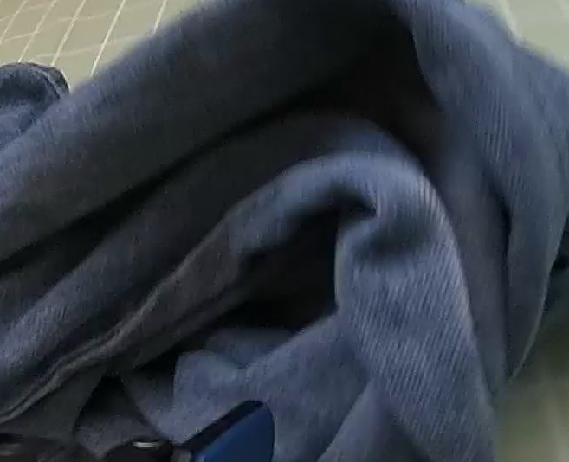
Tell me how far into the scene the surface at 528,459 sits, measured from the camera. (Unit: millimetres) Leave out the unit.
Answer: 212
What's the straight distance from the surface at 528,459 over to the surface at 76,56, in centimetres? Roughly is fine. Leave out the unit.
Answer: 42
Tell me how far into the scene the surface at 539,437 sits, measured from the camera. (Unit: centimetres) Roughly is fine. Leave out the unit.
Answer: 22
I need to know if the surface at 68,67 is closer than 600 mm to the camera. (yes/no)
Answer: yes
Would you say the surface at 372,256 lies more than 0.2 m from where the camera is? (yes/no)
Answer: no
